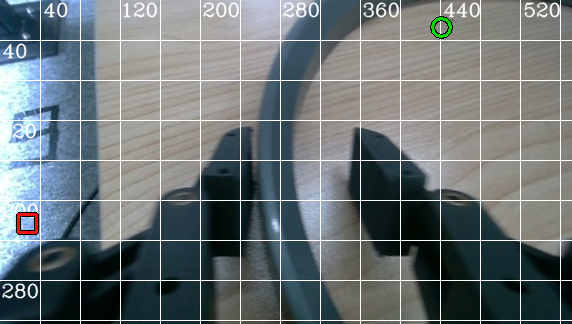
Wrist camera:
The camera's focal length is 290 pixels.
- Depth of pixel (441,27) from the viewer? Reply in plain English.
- The depth is 15.4 cm.
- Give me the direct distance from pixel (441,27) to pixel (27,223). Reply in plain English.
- Best guess: 95.7 cm.
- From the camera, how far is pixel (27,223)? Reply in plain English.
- It's roughly 72.9 cm from the lens.
